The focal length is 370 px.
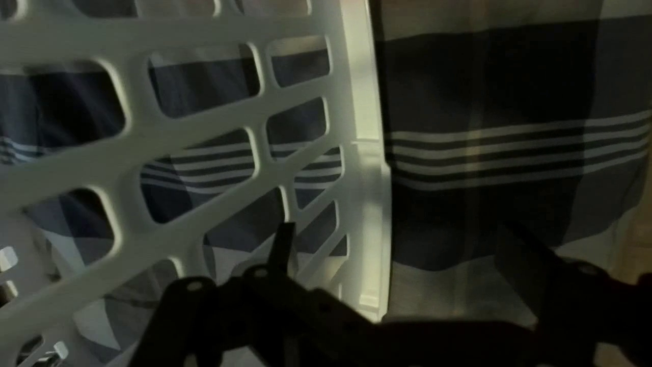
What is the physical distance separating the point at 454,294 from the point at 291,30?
22.6cm

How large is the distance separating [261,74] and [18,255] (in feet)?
1.44

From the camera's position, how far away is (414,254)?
0.29 m

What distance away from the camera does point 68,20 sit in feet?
0.32

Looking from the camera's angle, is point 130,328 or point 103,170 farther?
point 130,328

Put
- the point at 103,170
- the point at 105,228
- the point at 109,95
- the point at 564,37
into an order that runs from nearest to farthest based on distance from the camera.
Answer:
the point at 103,170 → the point at 564,37 → the point at 109,95 → the point at 105,228

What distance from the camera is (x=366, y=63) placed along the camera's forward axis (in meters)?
0.24

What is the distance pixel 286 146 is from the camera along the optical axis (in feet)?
0.91

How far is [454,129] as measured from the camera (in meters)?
0.24

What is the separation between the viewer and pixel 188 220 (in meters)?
0.14

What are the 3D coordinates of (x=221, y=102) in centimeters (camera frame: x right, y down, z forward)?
(-7.8, -6.1, 27.6)

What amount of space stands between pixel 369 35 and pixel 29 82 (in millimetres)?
287

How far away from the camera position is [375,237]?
0.29m

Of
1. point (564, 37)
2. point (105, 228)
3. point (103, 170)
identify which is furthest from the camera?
point (105, 228)

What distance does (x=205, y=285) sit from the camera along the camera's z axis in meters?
0.11

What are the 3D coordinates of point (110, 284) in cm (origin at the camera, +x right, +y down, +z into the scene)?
(-6.5, 3.0, 11.1)

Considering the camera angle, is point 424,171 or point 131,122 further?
point 424,171

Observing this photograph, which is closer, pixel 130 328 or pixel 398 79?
pixel 398 79

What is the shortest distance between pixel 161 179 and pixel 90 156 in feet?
0.71

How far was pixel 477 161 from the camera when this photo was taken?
9.73 inches

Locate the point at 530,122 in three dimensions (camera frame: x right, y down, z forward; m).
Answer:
(0.126, -0.039, 0.233)

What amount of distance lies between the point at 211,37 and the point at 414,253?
0.21 meters

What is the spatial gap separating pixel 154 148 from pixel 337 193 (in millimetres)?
142
